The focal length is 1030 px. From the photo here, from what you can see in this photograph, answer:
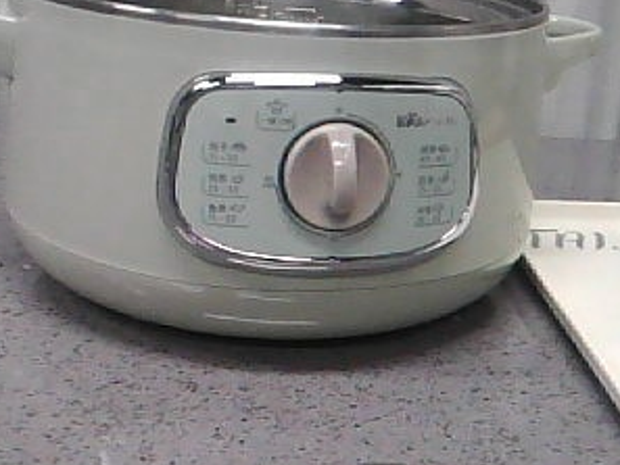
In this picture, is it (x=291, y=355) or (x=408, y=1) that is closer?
(x=291, y=355)

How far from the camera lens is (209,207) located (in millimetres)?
374

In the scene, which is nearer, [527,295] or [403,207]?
[403,207]

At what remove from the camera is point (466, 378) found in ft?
1.352

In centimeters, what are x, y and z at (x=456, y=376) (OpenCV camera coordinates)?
(5.9, 5.8, 41.4)

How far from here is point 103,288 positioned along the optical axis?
41.3 cm

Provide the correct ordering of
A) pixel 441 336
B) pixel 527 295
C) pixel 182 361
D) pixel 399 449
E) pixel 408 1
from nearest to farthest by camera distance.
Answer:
pixel 399 449 < pixel 182 361 < pixel 441 336 < pixel 527 295 < pixel 408 1

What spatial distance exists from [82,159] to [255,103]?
0.078 metres

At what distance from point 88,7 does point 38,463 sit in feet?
0.539

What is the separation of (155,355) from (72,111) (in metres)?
0.101

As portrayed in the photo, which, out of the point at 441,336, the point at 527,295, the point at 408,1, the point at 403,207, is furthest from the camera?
the point at 408,1

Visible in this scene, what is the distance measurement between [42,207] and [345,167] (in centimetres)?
13.6

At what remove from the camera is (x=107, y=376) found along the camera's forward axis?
39.7 cm

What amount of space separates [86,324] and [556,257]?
24.9 cm

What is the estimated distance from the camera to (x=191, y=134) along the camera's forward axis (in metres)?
0.369

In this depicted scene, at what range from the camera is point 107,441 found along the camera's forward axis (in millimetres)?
355

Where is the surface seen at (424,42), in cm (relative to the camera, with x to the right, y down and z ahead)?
(4.2, -6.9, 37.7)

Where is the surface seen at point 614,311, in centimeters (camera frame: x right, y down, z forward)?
(14.0, 3.7, 47.1)

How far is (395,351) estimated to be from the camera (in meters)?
0.432

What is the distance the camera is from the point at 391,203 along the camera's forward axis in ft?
1.252

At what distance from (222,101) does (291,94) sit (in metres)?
0.024

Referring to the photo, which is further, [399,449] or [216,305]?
[216,305]

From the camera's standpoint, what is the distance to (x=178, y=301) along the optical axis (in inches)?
15.60
